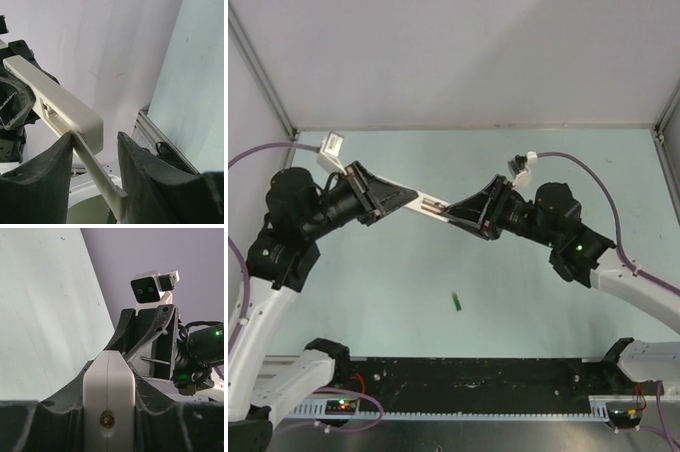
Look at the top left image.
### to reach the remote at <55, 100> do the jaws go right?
No

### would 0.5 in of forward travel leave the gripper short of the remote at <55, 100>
Yes

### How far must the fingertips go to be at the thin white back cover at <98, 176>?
3.9 cm

